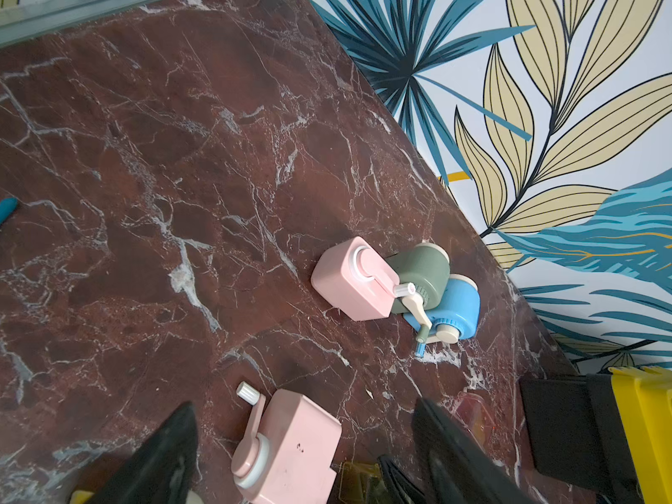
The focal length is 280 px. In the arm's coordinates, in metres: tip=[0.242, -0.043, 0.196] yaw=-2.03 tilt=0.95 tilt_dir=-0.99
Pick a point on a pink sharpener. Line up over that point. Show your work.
Pink sharpener: pixel (282, 471)
Spot straight below the gripper: (179, 370)
Gap right in the image ≈ 0.068 m
Gap up in the image ≈ -0.066 m
Image right, in the arm's axes = (cos(yaw), sin(yaw)) = (cos(-2.03), sin(-2.03)) = (-0.443, -0.896)
Image up, in the arm's axes = (-sin(yaw), cos(yaw)) = (0.896, -0.443)
Move = gap right × image right + gap up × image up = 0.068 × (-0.443, -0.896) + (-0.066) × (0.896, -0.443) = (-0.089, -0.032) m
Target = tip + move = (0.242, -0.043) + (-0.089, -0.032) = (0.153, -0.075) m
Length of the move = √((-0.089)² + (-0.032)²) = 0.095 m
Lined up before the move (within 0.02 m)? 0.095 ≥ 0.02, so no
